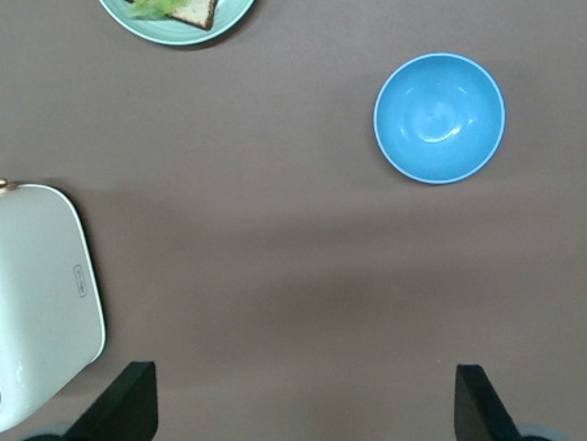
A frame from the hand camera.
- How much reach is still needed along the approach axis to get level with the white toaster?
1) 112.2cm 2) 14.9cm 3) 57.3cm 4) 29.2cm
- 4)
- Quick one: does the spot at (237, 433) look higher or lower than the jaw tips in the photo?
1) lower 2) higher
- 1)
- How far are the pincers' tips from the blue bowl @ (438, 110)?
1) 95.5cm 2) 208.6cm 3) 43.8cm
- 3)
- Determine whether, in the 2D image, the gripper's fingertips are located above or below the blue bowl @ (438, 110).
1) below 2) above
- 1)
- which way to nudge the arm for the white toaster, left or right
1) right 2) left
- 2)
